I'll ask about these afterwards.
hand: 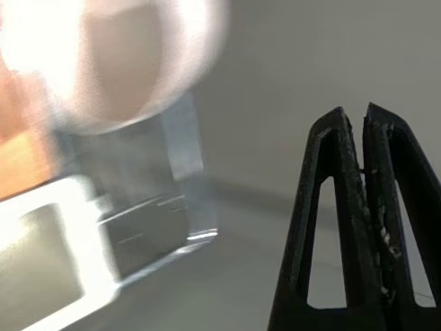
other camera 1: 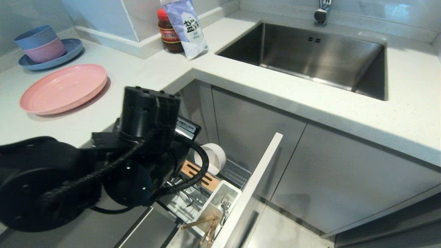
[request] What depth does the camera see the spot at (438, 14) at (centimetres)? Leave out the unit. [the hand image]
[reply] 29.3
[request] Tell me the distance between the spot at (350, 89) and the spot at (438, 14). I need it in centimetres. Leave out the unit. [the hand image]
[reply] 8.3
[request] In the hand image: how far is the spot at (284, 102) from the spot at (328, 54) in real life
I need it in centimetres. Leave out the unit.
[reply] 6.2
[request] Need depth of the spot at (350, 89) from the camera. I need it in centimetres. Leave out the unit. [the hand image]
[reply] 36.3
